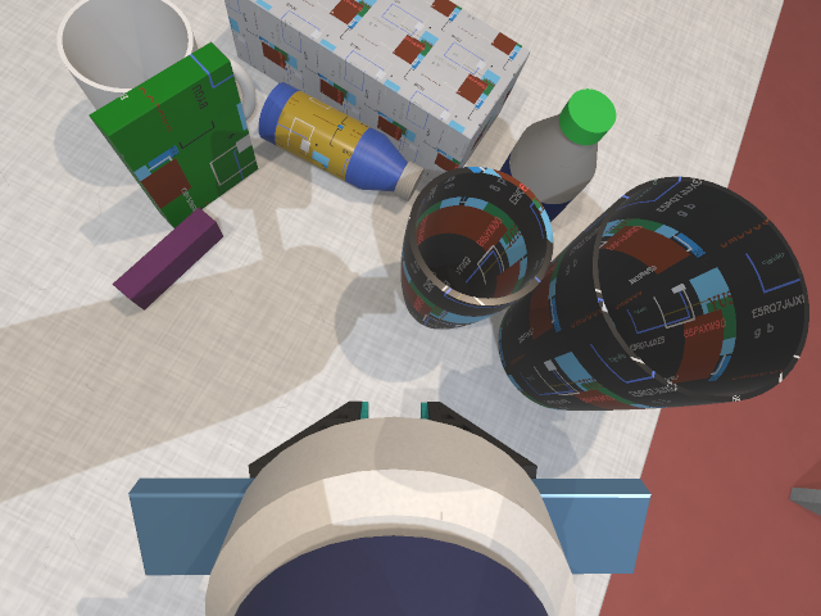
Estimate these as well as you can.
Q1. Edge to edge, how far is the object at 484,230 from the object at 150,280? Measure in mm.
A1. 144mm

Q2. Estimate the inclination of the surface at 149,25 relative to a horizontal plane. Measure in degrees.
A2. 90°

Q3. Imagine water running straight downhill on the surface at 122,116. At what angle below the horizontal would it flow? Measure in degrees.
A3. 1°

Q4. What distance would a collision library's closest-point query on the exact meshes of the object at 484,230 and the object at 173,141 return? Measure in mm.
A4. 141mm

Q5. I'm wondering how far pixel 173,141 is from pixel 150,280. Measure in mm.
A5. 100mm

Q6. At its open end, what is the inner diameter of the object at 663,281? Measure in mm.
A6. 116mm

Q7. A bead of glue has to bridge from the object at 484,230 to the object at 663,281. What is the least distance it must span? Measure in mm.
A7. 6mm

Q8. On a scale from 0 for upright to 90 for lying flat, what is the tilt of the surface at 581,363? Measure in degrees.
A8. 2°

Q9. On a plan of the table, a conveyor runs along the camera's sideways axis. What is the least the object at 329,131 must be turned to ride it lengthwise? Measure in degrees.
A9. 26°

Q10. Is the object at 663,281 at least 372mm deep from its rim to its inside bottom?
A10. No

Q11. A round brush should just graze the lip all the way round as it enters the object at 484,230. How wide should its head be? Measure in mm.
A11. 80mm

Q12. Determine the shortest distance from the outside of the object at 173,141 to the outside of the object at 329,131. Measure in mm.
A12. 15mm

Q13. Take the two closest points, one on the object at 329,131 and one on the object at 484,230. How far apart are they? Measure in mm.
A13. 45mm

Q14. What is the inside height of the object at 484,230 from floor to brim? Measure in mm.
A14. 124mm

